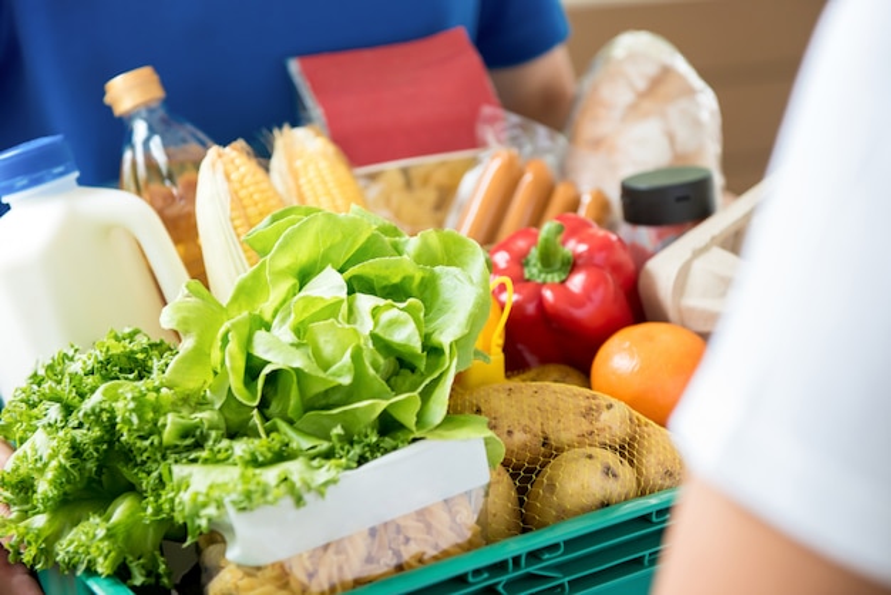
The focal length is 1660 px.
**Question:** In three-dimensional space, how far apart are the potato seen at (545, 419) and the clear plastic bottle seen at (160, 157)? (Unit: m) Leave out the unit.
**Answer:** 0.41

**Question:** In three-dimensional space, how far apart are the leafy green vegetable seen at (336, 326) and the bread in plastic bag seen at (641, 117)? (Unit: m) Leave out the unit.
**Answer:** 0.64

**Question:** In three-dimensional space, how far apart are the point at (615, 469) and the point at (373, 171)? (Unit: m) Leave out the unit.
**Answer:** 0.50

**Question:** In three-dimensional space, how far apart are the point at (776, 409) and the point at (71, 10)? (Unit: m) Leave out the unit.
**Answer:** 0.91

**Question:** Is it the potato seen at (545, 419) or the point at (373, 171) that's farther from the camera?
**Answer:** point at (373, 171)

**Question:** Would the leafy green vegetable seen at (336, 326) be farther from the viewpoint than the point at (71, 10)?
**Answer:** no

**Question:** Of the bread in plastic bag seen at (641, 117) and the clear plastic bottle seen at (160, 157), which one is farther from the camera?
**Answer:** bread in plastic bag

